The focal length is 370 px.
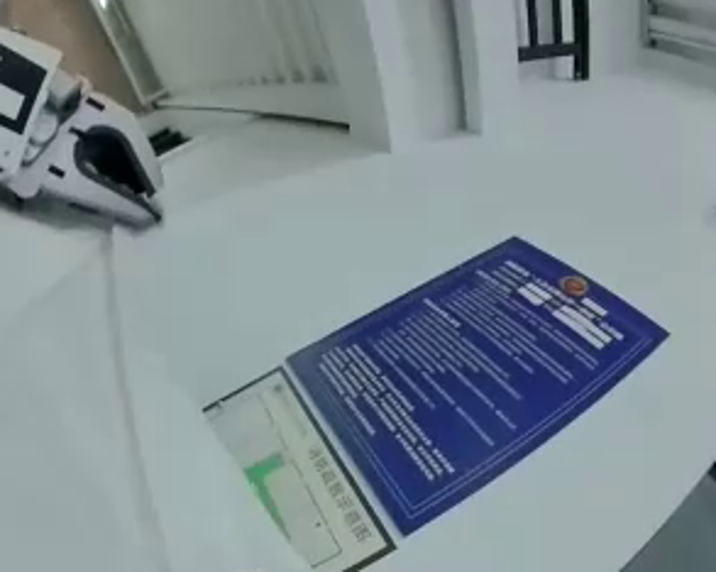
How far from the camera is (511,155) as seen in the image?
1026mm

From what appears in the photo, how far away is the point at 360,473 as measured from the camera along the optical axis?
1.201 ft

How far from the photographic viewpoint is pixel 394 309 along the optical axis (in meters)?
0.57

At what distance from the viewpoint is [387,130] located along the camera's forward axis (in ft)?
3.80

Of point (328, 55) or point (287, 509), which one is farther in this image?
point (328, 55)

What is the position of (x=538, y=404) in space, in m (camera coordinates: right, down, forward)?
(0.214, 0.126, 0.406)

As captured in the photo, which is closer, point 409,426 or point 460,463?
point 460,463

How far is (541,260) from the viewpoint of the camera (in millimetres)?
618

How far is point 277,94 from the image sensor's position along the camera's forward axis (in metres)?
2.08

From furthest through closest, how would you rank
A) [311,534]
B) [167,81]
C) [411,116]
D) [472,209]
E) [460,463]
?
1. [167,81]
2. [411,116]
3. [472,209]
4. [460,463]
5. [311,534]

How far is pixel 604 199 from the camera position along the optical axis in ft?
2.51

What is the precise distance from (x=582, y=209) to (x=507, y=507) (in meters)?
0.64

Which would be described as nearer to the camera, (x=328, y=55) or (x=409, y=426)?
(x=409, y=426)

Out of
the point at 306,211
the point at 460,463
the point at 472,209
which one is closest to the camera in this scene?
the point at 460,463

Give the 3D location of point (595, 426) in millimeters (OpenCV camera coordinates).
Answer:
(272, 139, 374)

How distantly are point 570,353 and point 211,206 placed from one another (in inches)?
42.03

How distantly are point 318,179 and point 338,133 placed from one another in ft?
1.62

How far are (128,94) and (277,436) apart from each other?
21.621 feet

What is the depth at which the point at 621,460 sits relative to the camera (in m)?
0.34

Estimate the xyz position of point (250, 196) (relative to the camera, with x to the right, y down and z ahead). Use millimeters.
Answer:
(-320, -284, 1134)

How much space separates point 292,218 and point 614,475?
82.1 centimetres

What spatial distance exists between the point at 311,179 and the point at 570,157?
0.71 meters

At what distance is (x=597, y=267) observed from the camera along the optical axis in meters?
0.59
